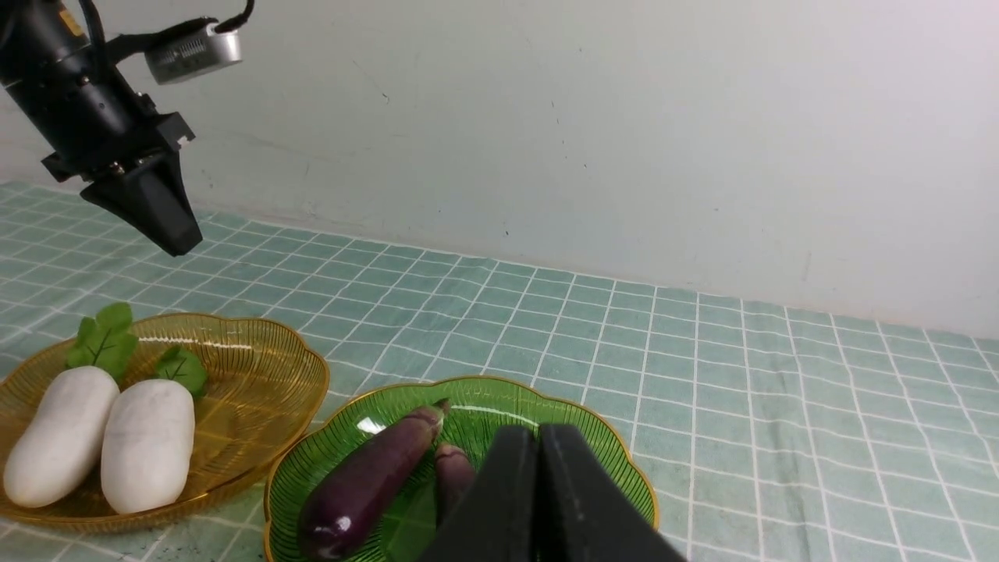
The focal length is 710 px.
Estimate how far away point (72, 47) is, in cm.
41.6
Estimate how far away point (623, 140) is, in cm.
76.0
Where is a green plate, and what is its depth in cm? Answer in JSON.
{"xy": [494, 403], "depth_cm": 55.4}
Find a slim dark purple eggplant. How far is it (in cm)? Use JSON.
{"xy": [348, 502], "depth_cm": 43.7}
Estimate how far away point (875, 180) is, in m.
0.714
